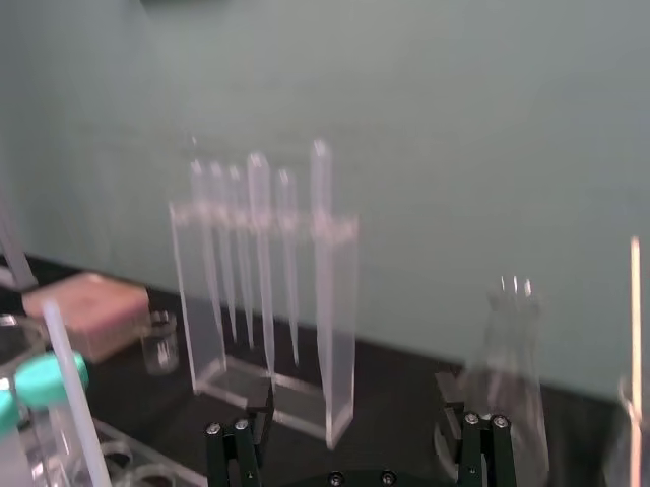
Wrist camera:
How far does the spot at (125, 252) lie from the point of view of this shot?
Answer: 41.3 inches.
What's the as-the-crow-flies distance from the spot at (410, 386) to the spot at (125, 252)?
Answer: 35.7 inches.
Tell which is farther away: the spot at (633, 143) or the spot at (401, 434).
Answer: The spot at (633, 143).
Checking: how far is the spot at (405, 139) from my camera right now?
Answer: 25.4 inches.
